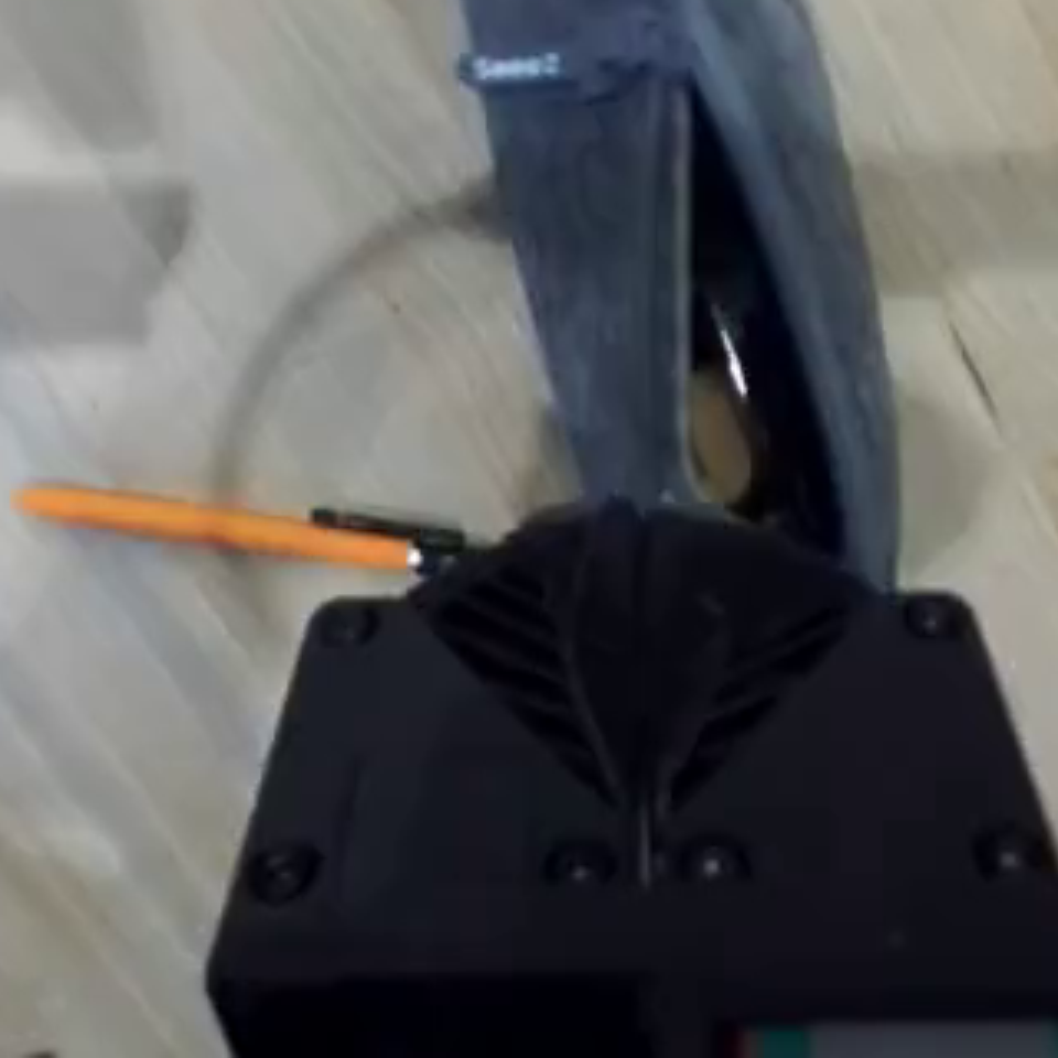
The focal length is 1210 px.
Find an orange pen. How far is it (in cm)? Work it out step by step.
Pixel: (77, 507)
Endpoints: (18, 497), (421, 556)
Apparent size = sqrt((421 - 18)^2 + (556 - 497)^2) = 407 px
True size: about 11.5 cm
Depth = focal length * true size / apparent size = 1210 * 11.5 / 407 = 34.2 cm
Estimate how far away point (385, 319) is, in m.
0.341
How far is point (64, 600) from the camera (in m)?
0.355
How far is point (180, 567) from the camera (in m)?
0.354
